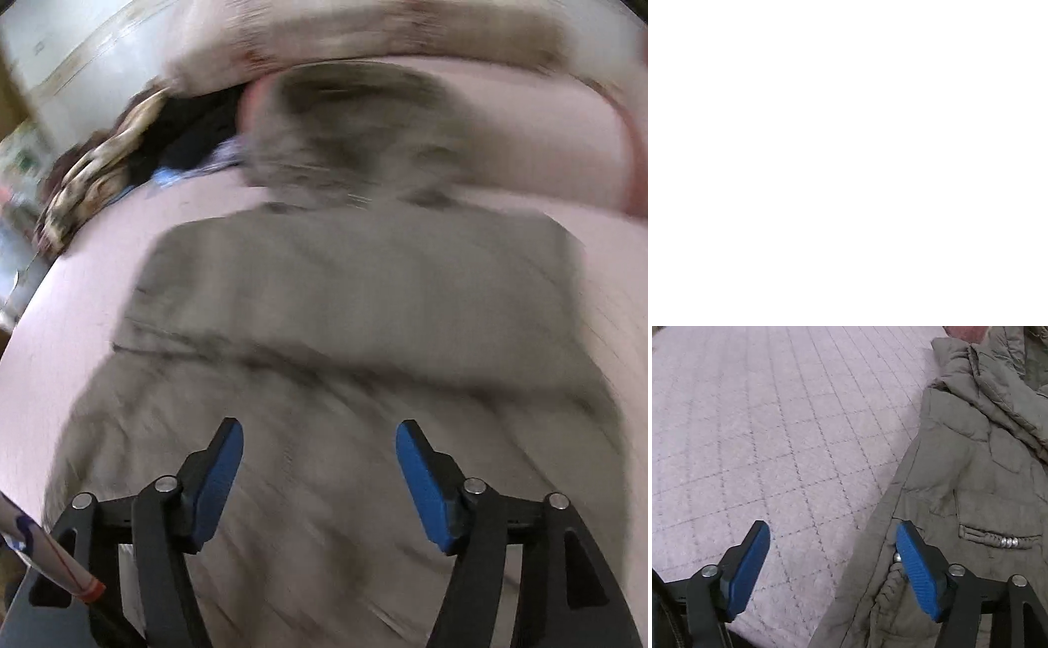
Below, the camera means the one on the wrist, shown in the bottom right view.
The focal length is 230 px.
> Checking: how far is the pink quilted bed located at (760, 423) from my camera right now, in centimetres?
About 23.0 cm
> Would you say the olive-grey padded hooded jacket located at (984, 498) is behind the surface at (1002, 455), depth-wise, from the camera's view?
No
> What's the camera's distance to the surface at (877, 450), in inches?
About 9.8 in
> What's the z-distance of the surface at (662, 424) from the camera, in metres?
About 0.200 m
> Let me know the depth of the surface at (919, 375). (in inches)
About 13.3 in
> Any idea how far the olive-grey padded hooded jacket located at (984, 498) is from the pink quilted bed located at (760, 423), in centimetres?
About 25.8 cm
